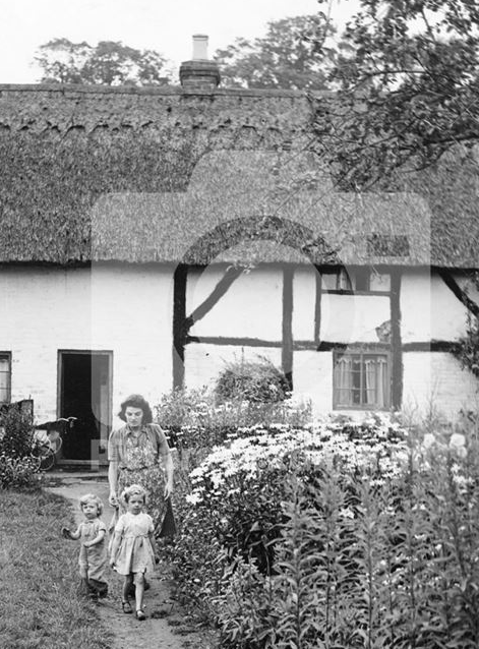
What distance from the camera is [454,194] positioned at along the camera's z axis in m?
17.3

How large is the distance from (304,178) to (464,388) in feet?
22.9

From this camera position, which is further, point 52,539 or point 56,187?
point 56,187

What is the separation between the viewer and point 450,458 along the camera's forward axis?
14.0ft

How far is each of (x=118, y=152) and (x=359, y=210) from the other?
4.13 metres

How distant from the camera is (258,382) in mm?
13794

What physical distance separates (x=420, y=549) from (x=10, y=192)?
45.5 feet

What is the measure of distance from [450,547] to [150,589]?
15.9 ft

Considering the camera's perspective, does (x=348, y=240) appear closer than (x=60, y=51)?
Yes

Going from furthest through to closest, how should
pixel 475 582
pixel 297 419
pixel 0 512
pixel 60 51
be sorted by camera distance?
pixel 60 51 > pixel 0 512 > pixel 297 419 > pixel 475 582

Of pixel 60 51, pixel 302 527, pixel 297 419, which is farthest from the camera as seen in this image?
pixel 60 51

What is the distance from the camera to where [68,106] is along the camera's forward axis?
18.4 m

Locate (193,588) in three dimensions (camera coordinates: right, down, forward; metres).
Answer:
(-0.33, 1.93, 7.83)

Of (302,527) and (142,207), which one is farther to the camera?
(142,207)

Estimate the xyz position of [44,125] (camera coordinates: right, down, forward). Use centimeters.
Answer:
(-328, -334, 1799)

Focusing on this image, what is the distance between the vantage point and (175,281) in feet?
54.2

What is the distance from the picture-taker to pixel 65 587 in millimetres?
7923

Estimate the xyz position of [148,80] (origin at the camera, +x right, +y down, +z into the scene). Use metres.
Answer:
(-1.95, -5.25, 23.06)

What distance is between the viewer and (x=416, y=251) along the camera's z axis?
16.6m

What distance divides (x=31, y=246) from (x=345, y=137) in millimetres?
7244

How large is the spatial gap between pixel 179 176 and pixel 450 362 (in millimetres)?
5259

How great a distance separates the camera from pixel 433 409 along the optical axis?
19.2 ft

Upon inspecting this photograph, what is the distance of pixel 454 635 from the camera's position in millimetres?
3979
